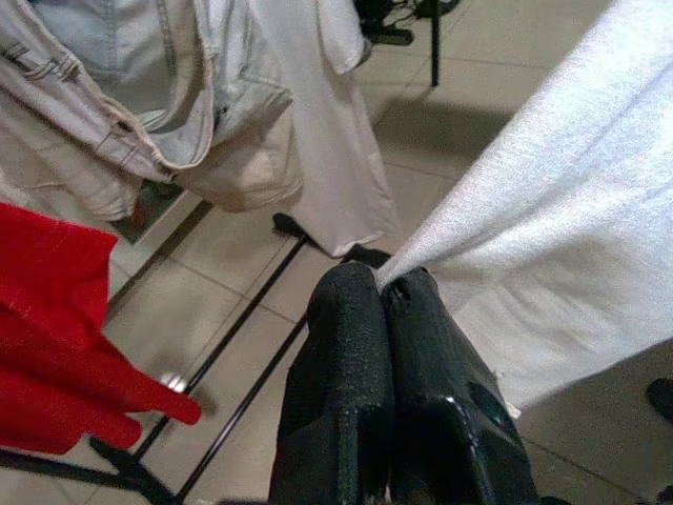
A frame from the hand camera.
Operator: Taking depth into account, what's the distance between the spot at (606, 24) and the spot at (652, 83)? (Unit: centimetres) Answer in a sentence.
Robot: The estimated distance from the spot at (652, 83) to the spot at (606, 24) is 1.4 centimeters.
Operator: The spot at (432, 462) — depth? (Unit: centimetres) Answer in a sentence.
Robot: The camera sees the spot at (432, 462) at a depth of 5.9 centimeters.
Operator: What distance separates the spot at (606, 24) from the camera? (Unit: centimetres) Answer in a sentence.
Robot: The camera sees the spot at (606, 24) at a depth of 7.2 centimeters.
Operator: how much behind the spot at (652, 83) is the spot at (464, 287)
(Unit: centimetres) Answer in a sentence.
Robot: The spot at (464, 287) is more remote from the camera than the spot at (652, 83) by 3.2 centimeters.
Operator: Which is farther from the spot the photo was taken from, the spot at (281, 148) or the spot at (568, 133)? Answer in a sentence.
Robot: As for the spot at (281, 148) and the spot at (568, 133), the farther away is the spot at (281, 148).
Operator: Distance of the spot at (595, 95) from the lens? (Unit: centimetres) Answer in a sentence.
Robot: Judging by eye, the spot at (595, 95) is 7.2 centimeters from the camera.
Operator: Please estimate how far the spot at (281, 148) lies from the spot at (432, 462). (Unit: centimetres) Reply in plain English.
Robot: Straight-line distance, the spot at (281, 148) to the spot at (432, 462): 70.4 centimeters.
